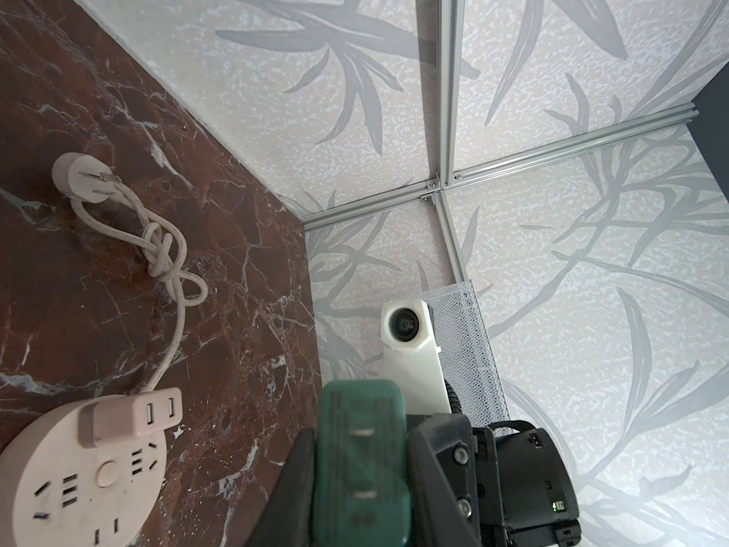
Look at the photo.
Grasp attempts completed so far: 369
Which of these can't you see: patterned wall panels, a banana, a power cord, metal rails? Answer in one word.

Banana

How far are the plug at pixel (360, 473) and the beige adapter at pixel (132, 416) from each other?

19.6 cm

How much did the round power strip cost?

I can't tell what it cost from a photo.

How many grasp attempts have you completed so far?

369 grasp attempts

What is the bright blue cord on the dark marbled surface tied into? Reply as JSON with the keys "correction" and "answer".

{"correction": "the cord is off-white, not bright blue", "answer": "a loose knot"}

